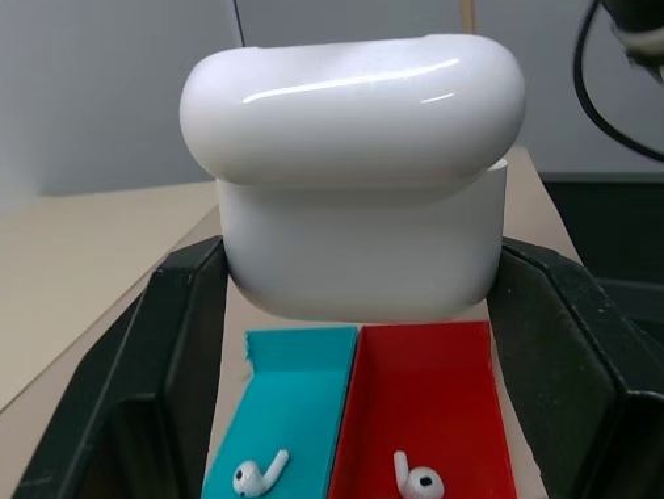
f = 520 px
In this picture, how far from the camera is the spot at pixel (456,183)? Reply in plain English.
Answer:
Around 81mm.
How far off is the white case at (356,171) from the spot at pixel (295,248)? Reply in plain English.
Answer:
Straight line: 20mm.
please estimate depth for the white case at (356,171)
Reply in plain English.
Answer:
The depth is 75mm.
Which one is deeper in the image, the spot at pixel (625,342) or the spot at pixel (295,248)? Reply in plain English.
Answer:
The spot at pixel (295,248) is further away.
What's the camera's distance to the spot at pixel (370,63)? Reply in plain English.
Answer:
It's 72mm away.
What is the distance between the camera and the spot at pixel (452,118)? Reply in plain English.
Answer:
Looks like 70mm.
